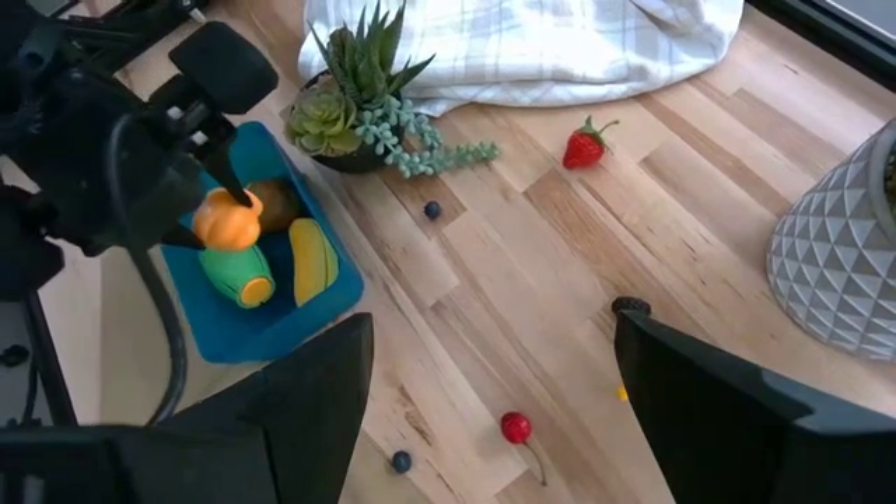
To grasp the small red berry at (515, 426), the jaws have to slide right.
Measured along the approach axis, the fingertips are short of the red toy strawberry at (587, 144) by 28.5 cm.
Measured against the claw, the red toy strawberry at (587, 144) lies right.
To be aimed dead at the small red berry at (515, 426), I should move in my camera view down.
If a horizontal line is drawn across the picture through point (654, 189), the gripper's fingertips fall below it.
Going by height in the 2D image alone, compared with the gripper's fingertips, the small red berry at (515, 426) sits lower.
